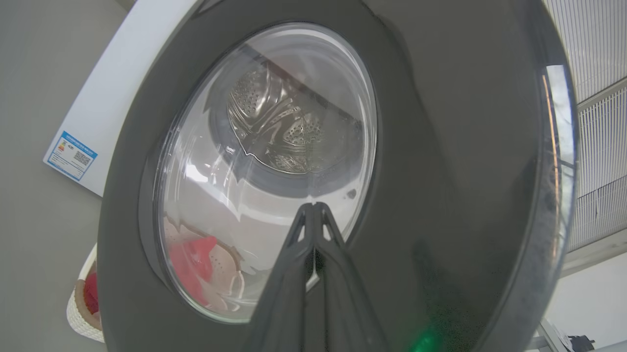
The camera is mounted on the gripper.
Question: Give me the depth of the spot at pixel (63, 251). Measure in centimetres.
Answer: 46.4 centimetres.

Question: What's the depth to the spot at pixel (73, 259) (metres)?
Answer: 0.475 metres.

